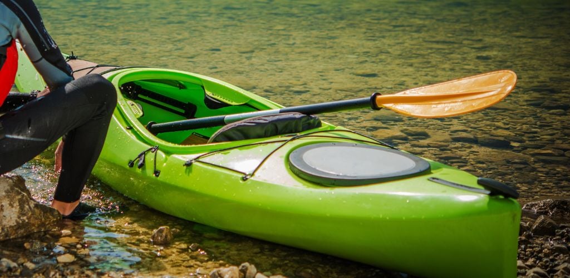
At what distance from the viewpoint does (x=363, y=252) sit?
9.40 feet

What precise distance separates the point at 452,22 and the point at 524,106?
14.4ft

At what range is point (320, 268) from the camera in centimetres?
298

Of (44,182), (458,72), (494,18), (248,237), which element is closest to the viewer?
(248,237)

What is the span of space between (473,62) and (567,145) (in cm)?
273

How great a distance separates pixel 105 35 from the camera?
28.1ft

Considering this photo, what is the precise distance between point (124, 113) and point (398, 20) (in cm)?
686

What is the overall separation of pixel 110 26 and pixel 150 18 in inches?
35.9

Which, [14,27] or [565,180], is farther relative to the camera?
[565,180]

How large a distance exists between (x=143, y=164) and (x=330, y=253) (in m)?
1.12

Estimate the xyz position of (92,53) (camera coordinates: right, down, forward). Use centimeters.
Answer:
(-211, -94, 746)

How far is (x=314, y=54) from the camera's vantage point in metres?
7.76

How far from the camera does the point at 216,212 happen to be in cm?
323

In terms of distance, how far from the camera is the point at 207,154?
335 centimetres

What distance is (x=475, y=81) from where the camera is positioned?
132 inches

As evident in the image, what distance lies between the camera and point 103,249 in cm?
306

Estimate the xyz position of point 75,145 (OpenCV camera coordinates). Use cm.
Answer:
(-94, 3, 306)

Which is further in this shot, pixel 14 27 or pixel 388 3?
pixel 388 3

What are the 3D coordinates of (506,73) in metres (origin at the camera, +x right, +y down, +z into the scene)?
(1.07, -0.31, 3.29)

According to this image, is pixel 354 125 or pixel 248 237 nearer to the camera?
pixel 248 237

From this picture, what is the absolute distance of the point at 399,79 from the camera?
661cm

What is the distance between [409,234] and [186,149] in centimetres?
126

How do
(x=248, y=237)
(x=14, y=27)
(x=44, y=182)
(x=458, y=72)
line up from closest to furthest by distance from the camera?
(x=14, y=27), (x=248, y=237), (x=44, y=182), (x=458, y=72)
